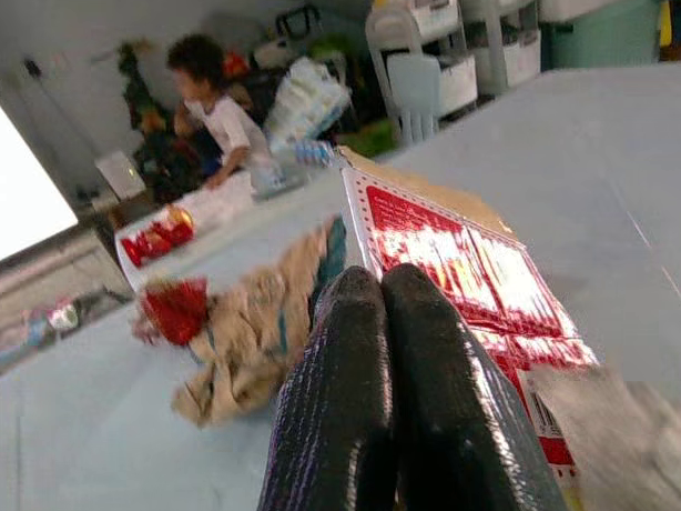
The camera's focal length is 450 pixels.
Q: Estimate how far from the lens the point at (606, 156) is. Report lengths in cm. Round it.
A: It's 39 centimetres away.
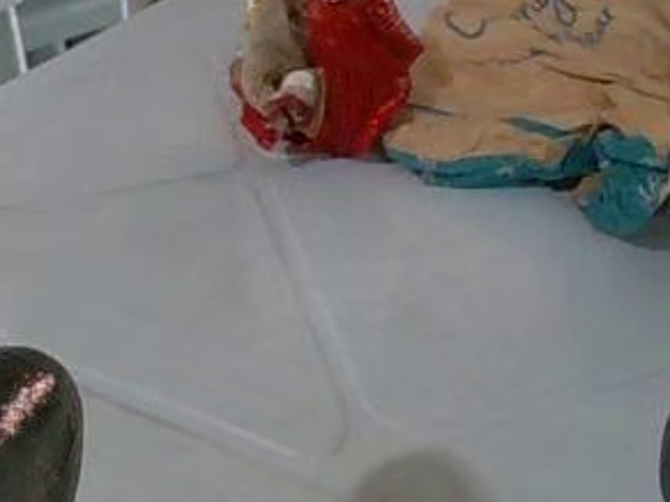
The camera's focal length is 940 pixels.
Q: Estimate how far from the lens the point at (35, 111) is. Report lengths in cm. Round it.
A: It's 29 centimetres away.
